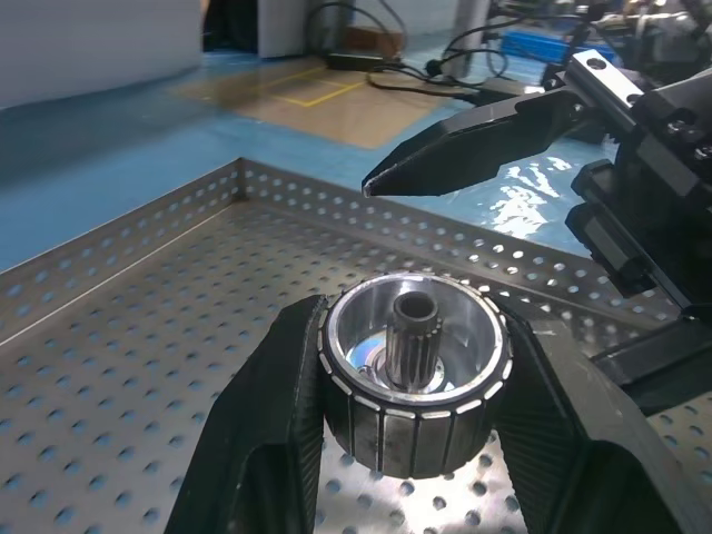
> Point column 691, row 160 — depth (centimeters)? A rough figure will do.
11 cm
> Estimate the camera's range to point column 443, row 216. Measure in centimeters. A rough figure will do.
33 cm
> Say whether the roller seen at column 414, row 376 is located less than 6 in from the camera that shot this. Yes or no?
yes
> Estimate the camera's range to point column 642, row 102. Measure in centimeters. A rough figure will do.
12 cm
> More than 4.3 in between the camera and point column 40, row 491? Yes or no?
yes
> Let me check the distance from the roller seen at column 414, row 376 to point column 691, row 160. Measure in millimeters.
97 mm
